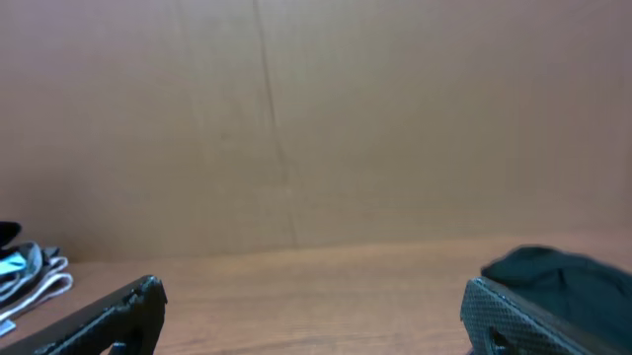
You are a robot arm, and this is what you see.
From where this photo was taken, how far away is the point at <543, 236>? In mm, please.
It's about 579 mm away.

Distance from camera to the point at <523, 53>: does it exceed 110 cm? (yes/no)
no

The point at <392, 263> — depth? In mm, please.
556 mm or so.

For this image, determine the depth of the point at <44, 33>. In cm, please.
Roughly 58 cm from the viewpoint.

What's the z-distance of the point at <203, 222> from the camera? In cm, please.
I'd say 67 cm.

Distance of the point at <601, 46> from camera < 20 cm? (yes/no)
no

